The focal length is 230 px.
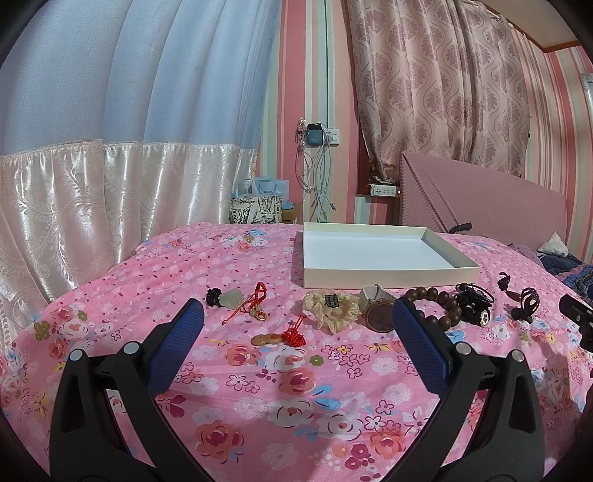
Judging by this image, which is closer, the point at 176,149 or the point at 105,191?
the point at 105,191

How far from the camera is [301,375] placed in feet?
0.598

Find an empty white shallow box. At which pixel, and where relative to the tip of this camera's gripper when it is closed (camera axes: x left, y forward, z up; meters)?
(370,256), offset (-0.150, 0.313, -0.004)

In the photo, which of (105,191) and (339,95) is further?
(339,95)

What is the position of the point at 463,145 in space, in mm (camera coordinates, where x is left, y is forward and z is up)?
(-1011, 1035, 556)

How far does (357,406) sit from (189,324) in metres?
0.148

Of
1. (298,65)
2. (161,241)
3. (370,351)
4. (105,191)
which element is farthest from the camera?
(298,65)

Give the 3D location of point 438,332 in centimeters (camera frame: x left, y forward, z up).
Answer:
(-5.4, 7.0, -3.7)

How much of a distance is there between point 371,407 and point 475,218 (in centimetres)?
139.9

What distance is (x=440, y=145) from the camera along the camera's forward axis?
3.508ft

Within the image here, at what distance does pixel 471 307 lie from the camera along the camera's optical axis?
0.792 feet

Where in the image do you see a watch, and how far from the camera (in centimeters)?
[378,309], 23.9 centimeters

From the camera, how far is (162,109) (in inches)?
16.59

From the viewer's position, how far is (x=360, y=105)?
1.029 meters

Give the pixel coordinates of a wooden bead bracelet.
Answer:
(433,306)

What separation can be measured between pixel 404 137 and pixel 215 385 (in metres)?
1.332

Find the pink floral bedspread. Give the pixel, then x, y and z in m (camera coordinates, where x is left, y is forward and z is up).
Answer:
(259, 389), at (0.031, 0.162, -0.130)

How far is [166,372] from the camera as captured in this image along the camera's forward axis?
0.210 feet

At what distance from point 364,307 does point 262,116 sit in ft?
3.917

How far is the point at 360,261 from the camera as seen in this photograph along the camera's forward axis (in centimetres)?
41.8

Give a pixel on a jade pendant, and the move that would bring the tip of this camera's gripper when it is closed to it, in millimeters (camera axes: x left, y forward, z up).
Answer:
[229, 298], offset (87, 155, -47)

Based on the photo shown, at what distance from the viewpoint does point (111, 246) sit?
343 mm

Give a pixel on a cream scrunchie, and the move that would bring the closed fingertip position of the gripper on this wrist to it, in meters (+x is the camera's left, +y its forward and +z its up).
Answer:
[329, 311], offset (-0.039, 0.128, -0.053)
